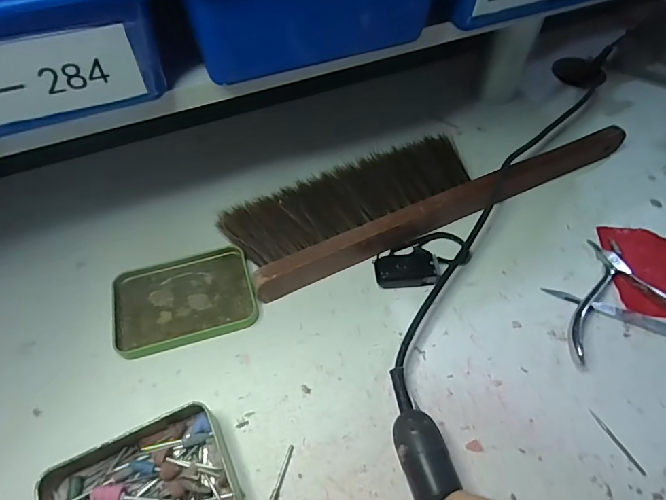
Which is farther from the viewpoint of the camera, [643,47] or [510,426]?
[643,47]

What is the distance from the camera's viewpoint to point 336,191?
36.6cm

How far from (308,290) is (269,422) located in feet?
0.323

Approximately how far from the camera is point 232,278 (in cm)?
33.3

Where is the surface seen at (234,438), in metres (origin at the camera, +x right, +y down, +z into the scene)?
(-0.061, 0.116, 0.269)

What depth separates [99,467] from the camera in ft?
0.835

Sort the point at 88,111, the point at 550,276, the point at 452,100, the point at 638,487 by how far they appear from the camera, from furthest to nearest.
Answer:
1. the point at 452,100
2. the point at 550,276
3. the point at 638,487
4. the point at 88,111

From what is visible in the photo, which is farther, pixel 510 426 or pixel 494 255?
pixel 494 255

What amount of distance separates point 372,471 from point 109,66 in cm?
26.1

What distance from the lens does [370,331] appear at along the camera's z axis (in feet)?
1.022

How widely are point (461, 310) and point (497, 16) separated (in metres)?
0.199

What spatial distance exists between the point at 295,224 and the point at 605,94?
38.6 cm

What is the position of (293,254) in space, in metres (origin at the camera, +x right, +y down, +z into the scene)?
(-0.029, 0.003, 0.322)

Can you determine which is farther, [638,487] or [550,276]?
[550,276]

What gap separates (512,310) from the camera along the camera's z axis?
0.321m

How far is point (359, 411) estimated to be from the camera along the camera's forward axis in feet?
0.916

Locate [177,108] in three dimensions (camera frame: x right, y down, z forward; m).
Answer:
(-0.092, -0.084, 0.258)

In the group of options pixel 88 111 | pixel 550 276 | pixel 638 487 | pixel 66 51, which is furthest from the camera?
pixel 550 276

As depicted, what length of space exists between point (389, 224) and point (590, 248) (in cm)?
16.8

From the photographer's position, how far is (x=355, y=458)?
263 mm

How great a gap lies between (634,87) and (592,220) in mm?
219

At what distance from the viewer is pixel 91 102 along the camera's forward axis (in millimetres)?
223

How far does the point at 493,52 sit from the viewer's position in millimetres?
438
